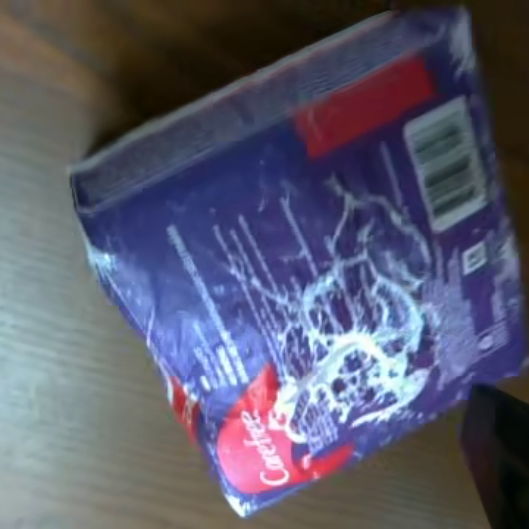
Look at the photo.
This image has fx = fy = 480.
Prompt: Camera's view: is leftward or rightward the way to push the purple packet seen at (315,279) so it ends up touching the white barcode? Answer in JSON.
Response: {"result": "rightward"}

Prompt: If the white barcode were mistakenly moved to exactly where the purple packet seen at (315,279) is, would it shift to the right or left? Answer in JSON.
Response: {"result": "left"}

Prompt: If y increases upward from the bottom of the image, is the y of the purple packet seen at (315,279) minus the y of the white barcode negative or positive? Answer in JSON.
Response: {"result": "negative"}

